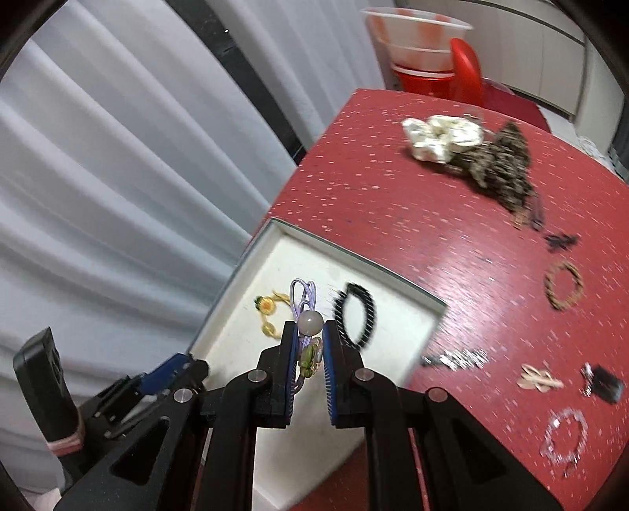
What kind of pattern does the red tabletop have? The red tabletop is scattered with small, pale flecks.
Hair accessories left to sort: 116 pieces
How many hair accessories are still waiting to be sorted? 116 pieces
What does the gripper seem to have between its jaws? It seems to have a lavender hair tie with a round, pale bead between its jaws.
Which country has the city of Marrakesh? Morocco
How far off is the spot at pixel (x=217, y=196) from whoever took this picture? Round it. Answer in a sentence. The distance between the camera and the spot at pixel (x=217, y=196) comes out to 43 centimetres.
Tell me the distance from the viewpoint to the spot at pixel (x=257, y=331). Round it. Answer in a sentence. The spot at pixel (x=257, y=331) appears at a camera distance of 26 centimetres.
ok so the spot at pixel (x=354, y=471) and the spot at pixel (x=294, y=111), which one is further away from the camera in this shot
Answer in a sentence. Comparing the spot at pixel (x=294, y=111) and the spot at pixel (x=354, y=471), the more distant object is the spot at pixel (x=294, y=111).
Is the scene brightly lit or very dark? Brightly lit
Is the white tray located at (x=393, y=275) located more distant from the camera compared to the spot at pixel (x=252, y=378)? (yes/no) Yes.
